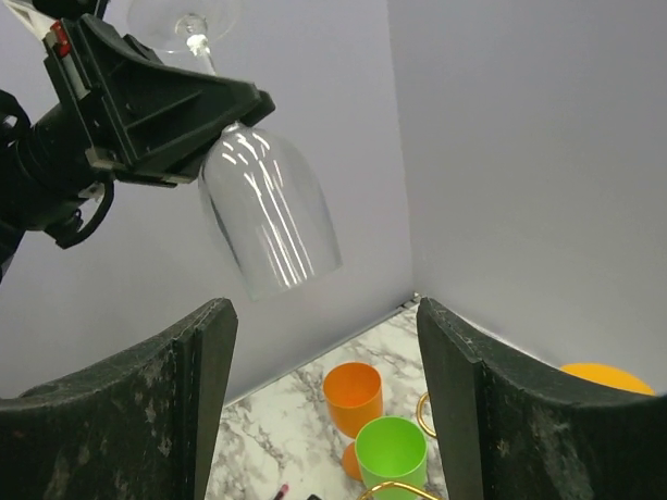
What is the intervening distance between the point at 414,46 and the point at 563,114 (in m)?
0.309

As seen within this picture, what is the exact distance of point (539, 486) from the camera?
6.1 cm

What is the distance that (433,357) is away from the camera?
121 millimetres

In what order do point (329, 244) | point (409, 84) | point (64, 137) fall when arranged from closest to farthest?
point (329, 244)
point (64, 137)
point (409, 84)

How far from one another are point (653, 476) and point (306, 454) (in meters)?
0.722

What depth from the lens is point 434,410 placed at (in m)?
0.120

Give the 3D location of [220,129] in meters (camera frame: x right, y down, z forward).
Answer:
(-0.064, -0.068, 0.242)

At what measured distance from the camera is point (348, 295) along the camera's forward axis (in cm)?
94.7

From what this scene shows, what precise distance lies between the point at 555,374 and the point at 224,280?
72.9 centimetres

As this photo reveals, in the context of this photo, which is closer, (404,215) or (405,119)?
(405,119)

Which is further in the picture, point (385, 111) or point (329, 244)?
point (385, 111)

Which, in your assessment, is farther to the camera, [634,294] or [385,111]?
[385,111]

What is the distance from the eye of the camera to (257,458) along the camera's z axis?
694mm

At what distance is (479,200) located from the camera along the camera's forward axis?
77.7 centimetres

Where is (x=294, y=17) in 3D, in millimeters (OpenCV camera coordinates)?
(-64, -379, 694)

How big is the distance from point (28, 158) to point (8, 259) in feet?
0.253

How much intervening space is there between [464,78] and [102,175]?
61.0 cm

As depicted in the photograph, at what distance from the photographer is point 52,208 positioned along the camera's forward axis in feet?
0.956

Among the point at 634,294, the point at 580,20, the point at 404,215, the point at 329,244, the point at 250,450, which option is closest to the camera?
the point at 329,244

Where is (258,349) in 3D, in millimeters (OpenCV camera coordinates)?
(-150, 199, 855)

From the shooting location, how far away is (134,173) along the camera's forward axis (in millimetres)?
248

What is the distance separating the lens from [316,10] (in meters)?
0.710

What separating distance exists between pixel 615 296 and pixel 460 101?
39.6 centimetres
